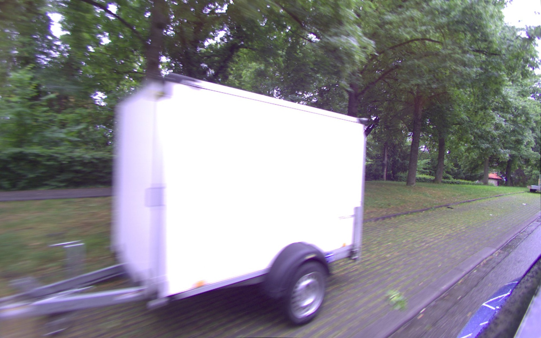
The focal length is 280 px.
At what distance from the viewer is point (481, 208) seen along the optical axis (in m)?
10.4

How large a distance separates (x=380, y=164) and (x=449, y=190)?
21140mm

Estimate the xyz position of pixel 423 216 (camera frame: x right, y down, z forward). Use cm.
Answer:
(460, 144, 819)

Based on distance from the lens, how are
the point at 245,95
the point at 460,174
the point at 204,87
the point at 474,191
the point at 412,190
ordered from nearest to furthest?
the point at 204,87
the point at 245,95
the point at 412,190
the point at 474,191
the point at 460,174

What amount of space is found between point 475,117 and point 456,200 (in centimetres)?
423

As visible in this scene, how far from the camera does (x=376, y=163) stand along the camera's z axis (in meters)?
34.4

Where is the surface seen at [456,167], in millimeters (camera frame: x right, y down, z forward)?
(29644, 303, 43714)

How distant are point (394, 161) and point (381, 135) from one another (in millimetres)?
6853

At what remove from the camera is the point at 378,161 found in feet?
113

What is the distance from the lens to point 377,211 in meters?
8.19

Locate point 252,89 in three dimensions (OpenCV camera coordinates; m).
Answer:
(-0.12, -0.62, 2.36)

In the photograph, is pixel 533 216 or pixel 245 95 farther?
pixel 533 216

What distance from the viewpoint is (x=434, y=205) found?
33.0 feet

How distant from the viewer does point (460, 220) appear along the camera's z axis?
7851 millimetres

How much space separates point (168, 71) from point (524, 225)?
9.52m

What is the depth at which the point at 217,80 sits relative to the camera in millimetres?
2152

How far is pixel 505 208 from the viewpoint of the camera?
10.7m

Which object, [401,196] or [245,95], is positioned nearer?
[245,95]

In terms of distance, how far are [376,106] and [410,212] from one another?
8413 millimetres

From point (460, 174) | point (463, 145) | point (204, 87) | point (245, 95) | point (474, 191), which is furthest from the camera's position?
point (460, 174)

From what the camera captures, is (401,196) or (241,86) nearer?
(241,86)

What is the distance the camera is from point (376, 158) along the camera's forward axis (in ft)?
118

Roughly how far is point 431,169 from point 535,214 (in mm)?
36742
